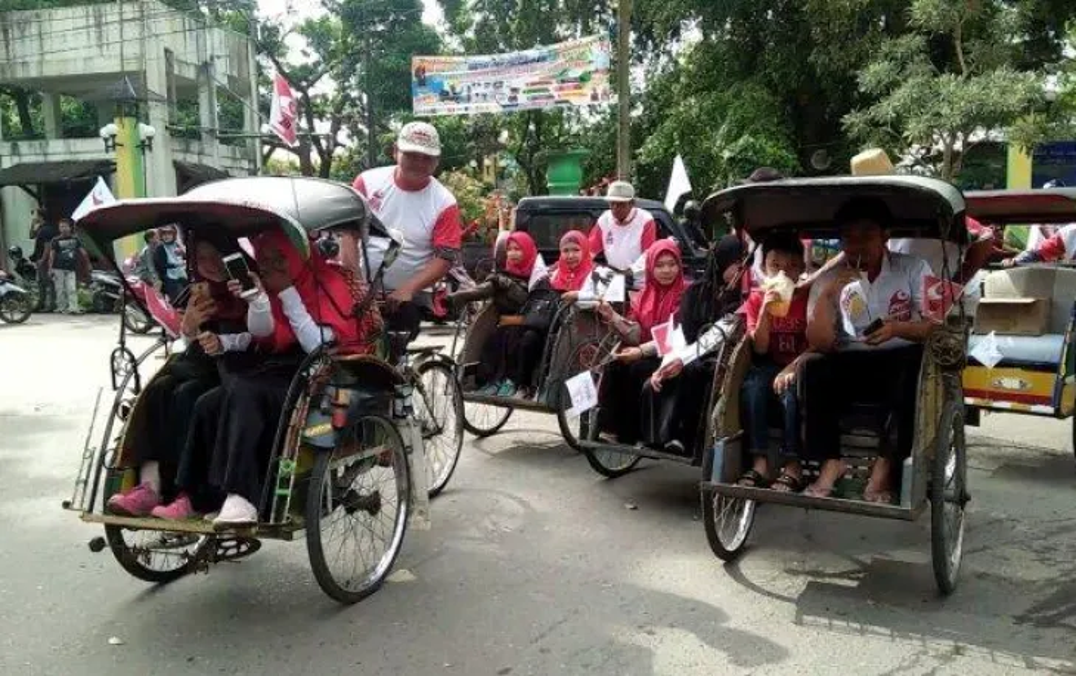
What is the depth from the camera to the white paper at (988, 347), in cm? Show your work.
Edges: (989, 332), (989, 368)
Real size across the view ≈ 24.8 cm
Size in the image = 368 - 332 = 36 px
Focal length ≈ 920 px
Depth = focal length × real size / size in the image = 920 × 24.8 / 36 = 633.8 cm
